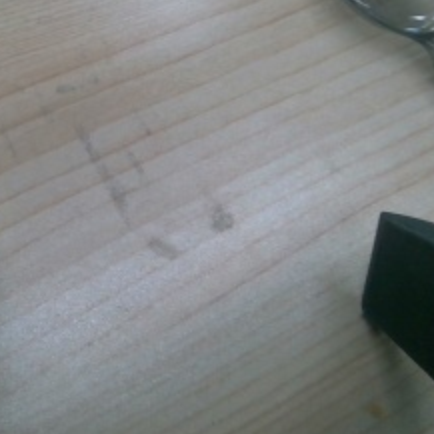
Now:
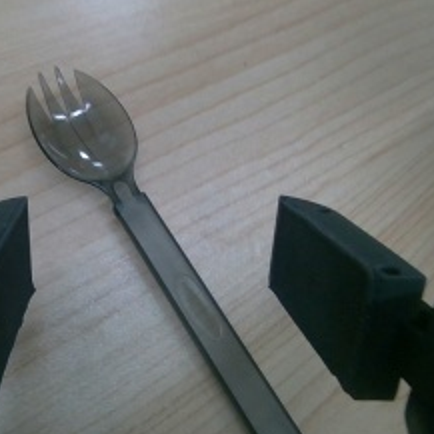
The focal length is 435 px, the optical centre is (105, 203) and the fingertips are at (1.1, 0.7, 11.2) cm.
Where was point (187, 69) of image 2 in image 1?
out of view
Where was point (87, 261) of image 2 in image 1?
[407, 115]
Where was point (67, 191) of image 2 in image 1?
[367, 52]
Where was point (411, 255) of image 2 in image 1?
out of view
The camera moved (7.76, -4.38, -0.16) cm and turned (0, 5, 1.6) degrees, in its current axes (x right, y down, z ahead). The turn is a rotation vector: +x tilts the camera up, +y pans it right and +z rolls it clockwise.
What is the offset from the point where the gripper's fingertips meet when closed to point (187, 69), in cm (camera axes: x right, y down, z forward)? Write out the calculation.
In image 1: out of view, so can't triangulate
Depth by eye ≈ 16.3 cm
Right of the camera = (x - centre x) × depth / focal length = (187 - 105) × 16.3 / 435 = 3.1 cm
Down from the camera = (y - centre y) × depth / focal length = (69 - 203) × 16.3 / 435 = -5.0 cm
Offset = (right, down, depth) - fingertips = (3.1, -5.0, 16.3) - (1.1, 0.7, 11.2) = (2.0, -5.7, 5.1) cm
Between the fingers? no
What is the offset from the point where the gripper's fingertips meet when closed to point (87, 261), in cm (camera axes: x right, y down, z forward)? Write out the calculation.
In image 1: (407, 115)
Lens distortion: small
Corrected for the turn = (407, 115) rotated by (0, -5, -1.6) degrees = (351, 112)
Disparity in x = 351 - 87 = 264 px
Pixels from centre = 351 - 105 = 246 px
Depth = (focal length × move right - pixels from centre × move ahead) / disparity = (435 × 7.76 - 246 × (-0.16)) / 264 = (3375.6 - (-39.36)) / 264 = 3414.96 / 264 = 12.9 cm
Right of the camera = (x - centre x) × depth / focal length = (87 - 105) × 12.9 / 435 = -0.5 cm
Down from the camera = (y - centre y) × depth / focal length = (261 - 203) × 12.9 / 435 = 1.7 cm
Offset = (right, down, depth) - fingertips = (-0.5, 1.7, 12.9) - (1.1, 0.7, 11.2) = (-1.6, 1.0, 1.7) cm
Between the fingers? maybe
